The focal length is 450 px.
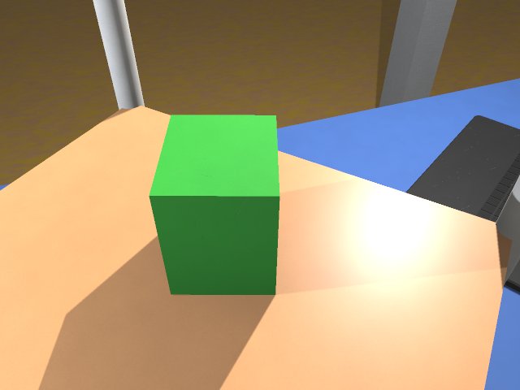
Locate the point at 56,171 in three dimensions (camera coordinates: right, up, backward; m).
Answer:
(-0.126, 0.015, -0.279)

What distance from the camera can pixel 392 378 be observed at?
7.16 inches

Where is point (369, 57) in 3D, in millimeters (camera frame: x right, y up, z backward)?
(602, 759, -2487)

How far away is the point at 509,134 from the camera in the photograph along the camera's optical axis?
799 mm

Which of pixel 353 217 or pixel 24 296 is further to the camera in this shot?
pixel 353 217

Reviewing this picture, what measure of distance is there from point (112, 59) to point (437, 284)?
0.247 metres

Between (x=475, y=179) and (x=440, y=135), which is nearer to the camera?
(x=475, y=179)

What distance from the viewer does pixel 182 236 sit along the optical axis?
0.605 feet

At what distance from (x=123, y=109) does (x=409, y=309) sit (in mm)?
240

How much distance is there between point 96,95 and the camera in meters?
2.176

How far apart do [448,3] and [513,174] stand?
1002 mm

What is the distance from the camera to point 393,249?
0.232m

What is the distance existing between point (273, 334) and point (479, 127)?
2.478 ft

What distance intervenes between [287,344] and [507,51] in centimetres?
286.4

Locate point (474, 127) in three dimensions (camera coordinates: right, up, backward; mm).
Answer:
(388, 123, -815)

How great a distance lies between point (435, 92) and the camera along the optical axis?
220.6 cm

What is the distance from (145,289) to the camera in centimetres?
21.3

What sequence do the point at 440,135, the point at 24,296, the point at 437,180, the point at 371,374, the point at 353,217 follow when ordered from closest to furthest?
the point at 371,374 < the point at 24,296 < the point at 353,217 < the point at 437,180 < the point at 440,135

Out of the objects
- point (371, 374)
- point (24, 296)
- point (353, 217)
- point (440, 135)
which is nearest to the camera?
point (371, 374)

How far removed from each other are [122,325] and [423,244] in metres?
0.154

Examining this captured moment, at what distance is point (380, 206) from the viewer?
256 millimetres

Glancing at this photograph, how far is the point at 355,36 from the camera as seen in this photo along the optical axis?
2686mm
